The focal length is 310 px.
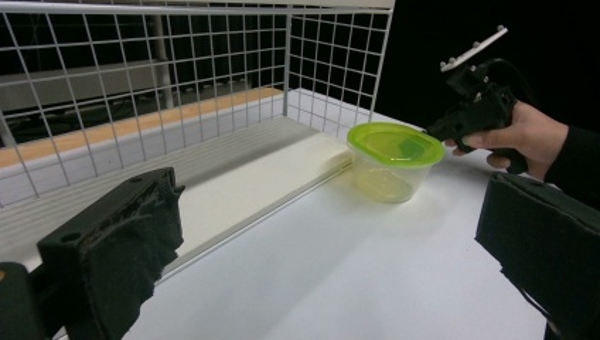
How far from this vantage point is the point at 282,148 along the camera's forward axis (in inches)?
16.24

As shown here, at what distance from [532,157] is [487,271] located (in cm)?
15.7

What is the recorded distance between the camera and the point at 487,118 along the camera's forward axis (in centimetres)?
34.8

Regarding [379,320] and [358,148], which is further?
[358,148]

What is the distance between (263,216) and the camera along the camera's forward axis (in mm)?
307

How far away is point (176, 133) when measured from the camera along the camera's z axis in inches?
16.77

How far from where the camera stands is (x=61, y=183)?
307 millimetres

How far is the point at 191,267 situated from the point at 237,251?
0.039 metres

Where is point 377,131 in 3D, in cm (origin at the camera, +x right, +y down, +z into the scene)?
(9.6, -4.9, 38.5)

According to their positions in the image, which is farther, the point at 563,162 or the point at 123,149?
the point at 123,149

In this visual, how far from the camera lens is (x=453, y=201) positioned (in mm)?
362

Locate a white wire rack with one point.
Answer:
(212, 91)

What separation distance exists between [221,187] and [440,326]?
0.233 metres

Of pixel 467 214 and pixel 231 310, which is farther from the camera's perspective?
pixel 467 214

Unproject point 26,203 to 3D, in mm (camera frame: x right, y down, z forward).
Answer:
(-251, 30, 279)

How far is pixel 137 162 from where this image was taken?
35.5 cm

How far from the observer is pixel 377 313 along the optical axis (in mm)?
230

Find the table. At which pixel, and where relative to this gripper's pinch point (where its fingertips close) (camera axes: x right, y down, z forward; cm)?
(449, 190), offset (17.7, 1.8, 26.9)

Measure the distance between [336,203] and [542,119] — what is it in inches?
9.72
